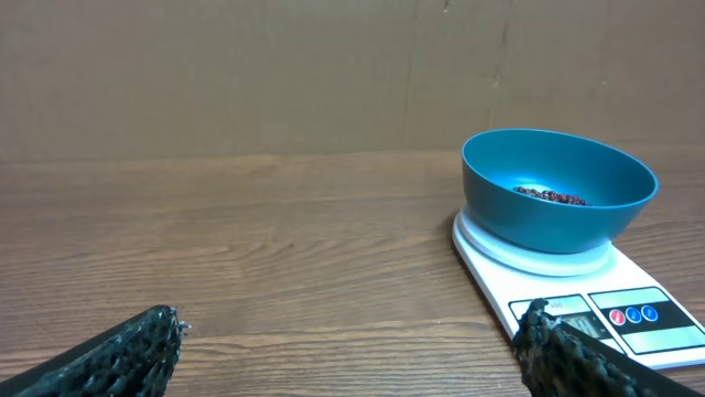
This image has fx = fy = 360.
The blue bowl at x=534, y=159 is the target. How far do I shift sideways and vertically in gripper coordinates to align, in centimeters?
In gripper coordinates, pointing the fingers straight at the blue bowl at x=534, y=159 calls for a shift of 21.0 centimeters right and 6.8 centimeters down.
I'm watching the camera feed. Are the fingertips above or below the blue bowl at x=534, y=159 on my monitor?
The fingertips appear below the blue bowl at x=534, y=159 in the picture.
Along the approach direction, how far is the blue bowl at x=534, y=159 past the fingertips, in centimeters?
Ignoring sideways offset, the blue bowl at x=534, y=159 is ahead of the fingertips along the approach axis by 32.2 centimeters.
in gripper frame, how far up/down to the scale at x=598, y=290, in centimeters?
The gripper's vertical error to the scale at x=598, y=290, expressed in its own frame, is 12.9 centimeters down.
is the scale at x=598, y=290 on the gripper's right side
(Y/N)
Y
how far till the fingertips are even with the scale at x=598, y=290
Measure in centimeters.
Counting only the direction the gripper points, the scale at x=598, y=290 is ahead of the jaw tips by 16.5 centimeters.
